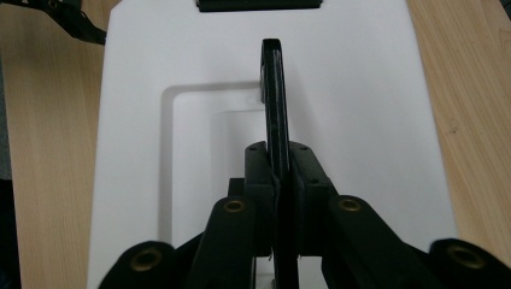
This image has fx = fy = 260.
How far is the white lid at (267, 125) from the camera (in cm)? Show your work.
True span ≈ 19.5 cm
Edge pixels: (97, 145), (430, 107)
Apparent span = √((430 − 97)² + (145 − 107)²) = 335 px
Distance = focal length × true span / apparent span = 260 × 19.5 / 335 = 15.1 cm
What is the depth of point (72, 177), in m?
0.271
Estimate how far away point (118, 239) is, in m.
0.139
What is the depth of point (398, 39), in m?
0.163
